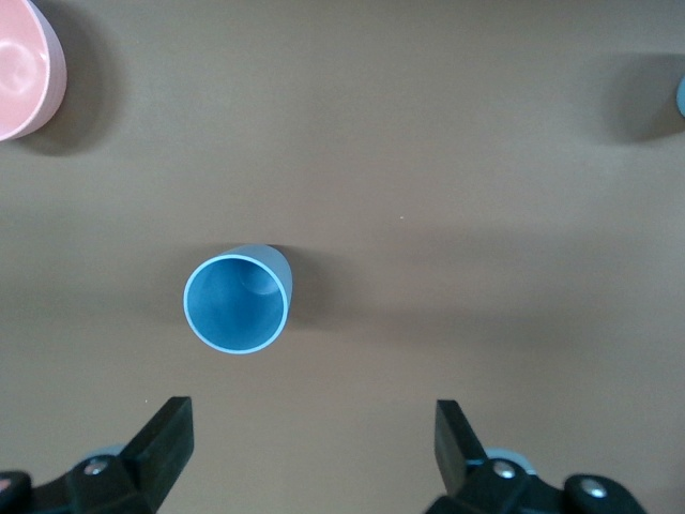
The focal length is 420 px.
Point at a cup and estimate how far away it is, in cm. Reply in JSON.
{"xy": [237, 297], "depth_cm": 39.5}
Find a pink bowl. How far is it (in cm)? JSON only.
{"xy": [32, 56], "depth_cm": 36.0}
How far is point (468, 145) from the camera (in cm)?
38.6
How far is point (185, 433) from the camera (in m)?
0.145
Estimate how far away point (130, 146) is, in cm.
38.8
